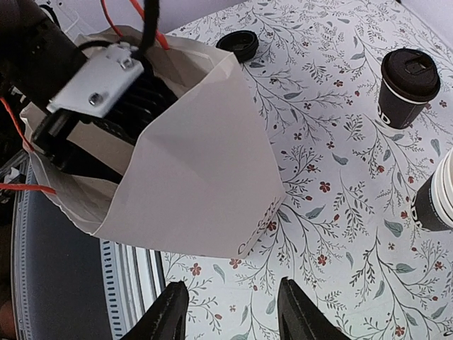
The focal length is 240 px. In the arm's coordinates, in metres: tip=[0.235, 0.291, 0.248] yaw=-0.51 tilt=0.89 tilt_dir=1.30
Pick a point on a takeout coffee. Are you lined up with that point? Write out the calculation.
Takeout coffee: at (410, 85)
Where the gripper would land if it went straight down: (279, 274)
Gap right in the picture ~ 0.199 m
Gap up in the picture ~ 0.191 m
Picture right, in the arm's axes = (cos(yaw), sin(yaw)) = (cos(-0.51), sin(-0.51)) = (0.873, -0.488)
Picture up, in the arm's axes = (-sin(yaw), cos(yaw)) = (0.488, 0.873)
Move = gap right * picture right + gap up * picture up = 0.199 * (0.873, -0.488) + 0.191 * (0.488, 0.873) = (0.267, 0.070) m
Target = tip + move = (0.235, 0.291) + (0.267, 0.070) = (0.502, 0.361) m
Distance to move = sqrt(0.267**2 + 0.070**2) = 0.276 m
Lined up (within 0.02 m)? 0.276 >= 0.02, so no
